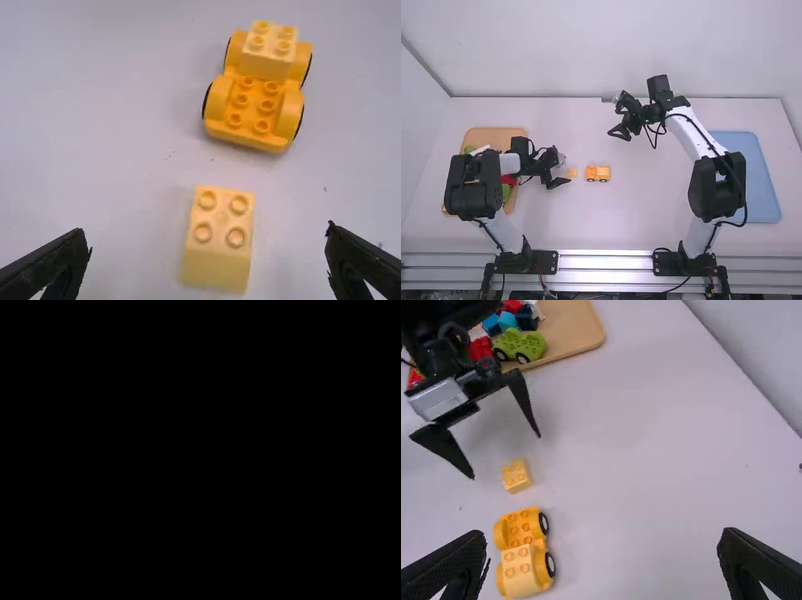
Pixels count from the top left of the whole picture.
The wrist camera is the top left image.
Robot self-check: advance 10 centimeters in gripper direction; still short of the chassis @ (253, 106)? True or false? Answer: false
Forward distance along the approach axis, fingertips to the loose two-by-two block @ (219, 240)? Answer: ~1.7 centimeters
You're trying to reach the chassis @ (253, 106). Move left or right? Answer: right
